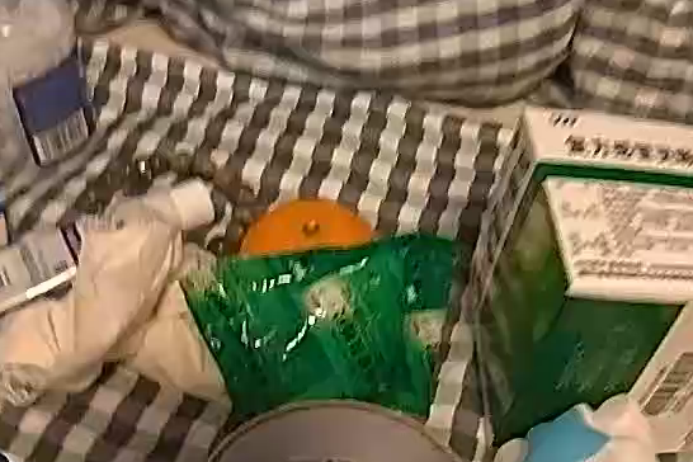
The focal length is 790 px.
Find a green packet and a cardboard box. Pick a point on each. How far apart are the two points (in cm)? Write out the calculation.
Green packet: pixel (319, 325), depth ≈ 24.7 cm
Cardboard box: pixel (628, 262), depth ≈ 20.3 cm
Offset across the image ≈ 8.8 cm
Depth offset = 24.7 − 20.3 = 4.4 cm
Straight-line distance = √(offset across the image² + depth offset²) = √(8.8² + 4.4²) = 9.8 cm
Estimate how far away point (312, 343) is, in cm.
24.6
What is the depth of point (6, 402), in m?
0.252
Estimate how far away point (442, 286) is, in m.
0.259
